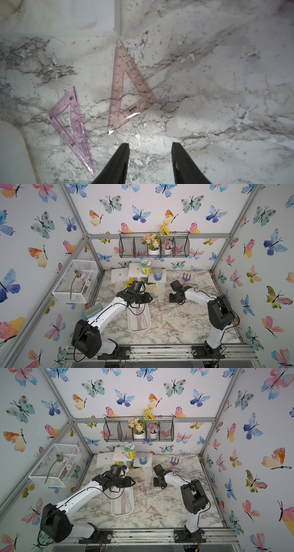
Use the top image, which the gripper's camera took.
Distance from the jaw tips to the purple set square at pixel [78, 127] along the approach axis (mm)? Approx. 50mm.
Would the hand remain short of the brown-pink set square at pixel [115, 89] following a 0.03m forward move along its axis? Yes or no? Yes.
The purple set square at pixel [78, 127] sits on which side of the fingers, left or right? Left.
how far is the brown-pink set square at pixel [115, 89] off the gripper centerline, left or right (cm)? Left: 4.3cm.
